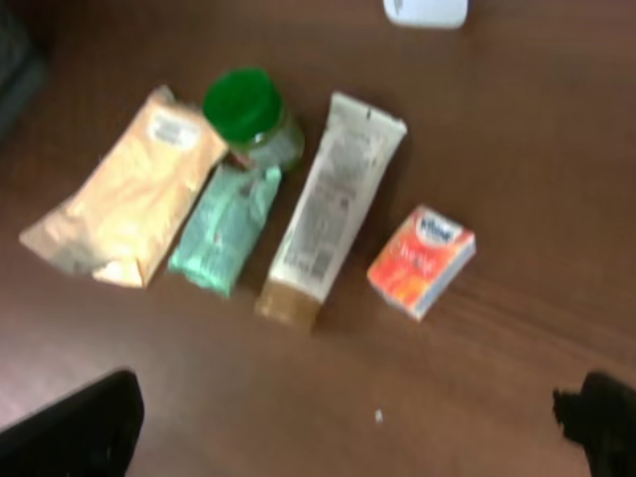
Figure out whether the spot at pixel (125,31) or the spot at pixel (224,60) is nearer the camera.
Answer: The spot at pixel (224,60).
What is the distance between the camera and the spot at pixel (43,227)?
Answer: 48.7 centimeters.
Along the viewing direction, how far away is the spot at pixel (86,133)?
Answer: 56.6 centimeters.
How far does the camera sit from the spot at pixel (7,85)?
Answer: 60.7 centimeters.
